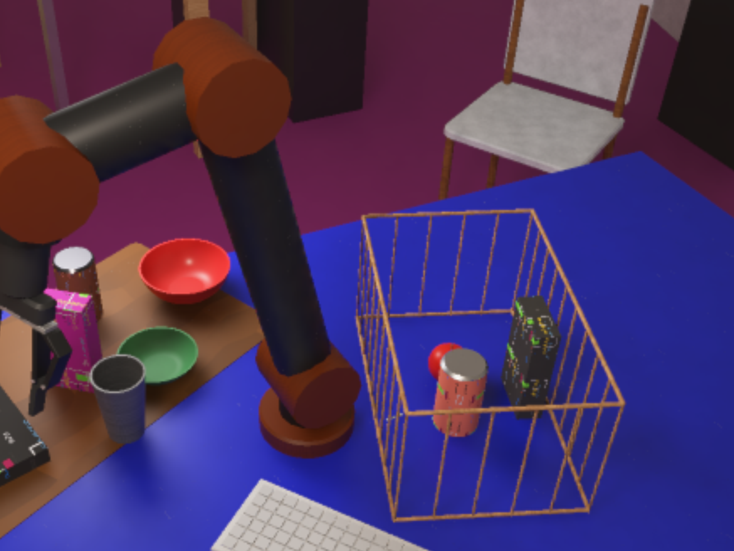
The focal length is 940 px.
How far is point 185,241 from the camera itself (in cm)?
162.6

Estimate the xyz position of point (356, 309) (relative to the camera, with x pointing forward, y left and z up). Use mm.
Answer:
(1553, 17, -57)

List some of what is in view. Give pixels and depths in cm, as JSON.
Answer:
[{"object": "can", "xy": [461, 390], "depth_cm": 130.8}, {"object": "cup", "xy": [125, 404], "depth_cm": 125.9}]

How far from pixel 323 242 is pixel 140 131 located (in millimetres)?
835

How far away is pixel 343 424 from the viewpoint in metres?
1.331

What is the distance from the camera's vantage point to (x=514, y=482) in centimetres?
131.2

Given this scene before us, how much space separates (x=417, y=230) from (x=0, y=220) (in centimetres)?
101.1

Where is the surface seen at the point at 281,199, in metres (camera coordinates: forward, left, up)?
(1.058, 0.097, 0.087)

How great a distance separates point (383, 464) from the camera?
1.310m

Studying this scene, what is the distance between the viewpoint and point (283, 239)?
3.567 feet

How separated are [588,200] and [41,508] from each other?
1190 millimetres

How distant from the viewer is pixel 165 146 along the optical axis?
3.080 ft

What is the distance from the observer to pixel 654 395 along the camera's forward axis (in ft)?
4.808

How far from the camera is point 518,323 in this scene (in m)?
1.377
